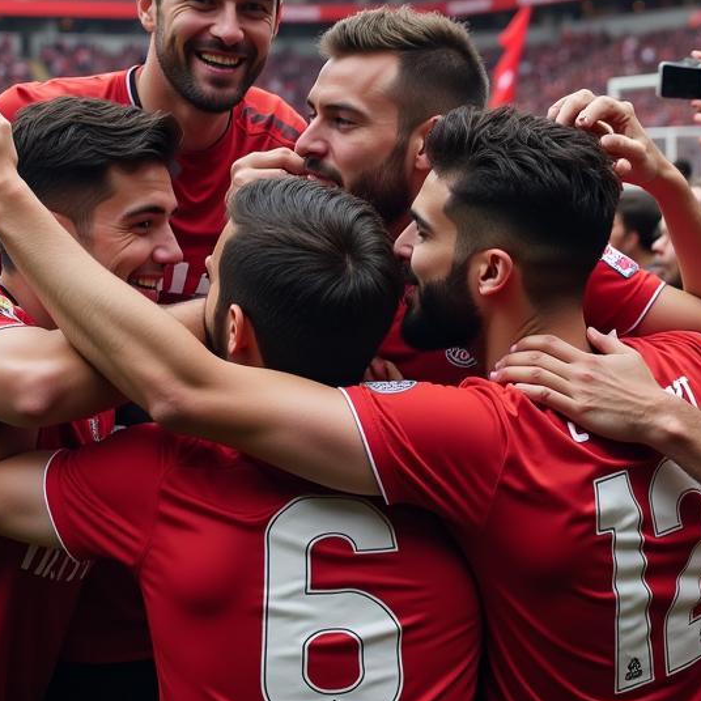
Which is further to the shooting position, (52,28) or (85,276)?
(52,28)

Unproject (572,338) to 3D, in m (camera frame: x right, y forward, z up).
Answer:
(0.44, 2.64, 0.02)

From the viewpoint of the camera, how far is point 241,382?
229 centimetres

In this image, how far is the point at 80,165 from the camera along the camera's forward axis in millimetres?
2894

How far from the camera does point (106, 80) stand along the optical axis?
392cm

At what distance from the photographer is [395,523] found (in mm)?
2383

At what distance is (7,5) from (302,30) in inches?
428

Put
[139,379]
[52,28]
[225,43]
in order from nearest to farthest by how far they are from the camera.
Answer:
[139,379]
[225,43]
[52,28]

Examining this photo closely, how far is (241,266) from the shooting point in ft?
7.77

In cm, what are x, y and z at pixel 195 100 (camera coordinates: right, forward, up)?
(-42, 360, 68)

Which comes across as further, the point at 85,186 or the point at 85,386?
the point at 85,186

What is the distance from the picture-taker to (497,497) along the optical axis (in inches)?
93.4

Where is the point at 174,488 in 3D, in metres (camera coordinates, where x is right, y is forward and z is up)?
(-0.31, 2.36, -0.24)

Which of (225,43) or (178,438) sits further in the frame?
(225,43)

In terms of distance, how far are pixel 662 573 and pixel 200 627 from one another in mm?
877

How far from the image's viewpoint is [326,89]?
3.27 metres

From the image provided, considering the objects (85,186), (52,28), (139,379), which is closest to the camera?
(139,379)

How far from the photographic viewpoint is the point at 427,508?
92.9 inches

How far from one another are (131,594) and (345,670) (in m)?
0.96

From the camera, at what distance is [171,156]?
10.0ft

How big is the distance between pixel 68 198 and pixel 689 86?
2.51 meters

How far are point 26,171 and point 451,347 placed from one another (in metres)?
1.00

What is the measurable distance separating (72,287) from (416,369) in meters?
0.99
